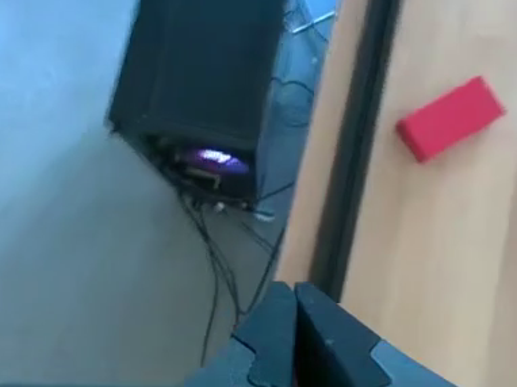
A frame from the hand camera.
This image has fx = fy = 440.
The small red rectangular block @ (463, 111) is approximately 2.8 centimetres in width.
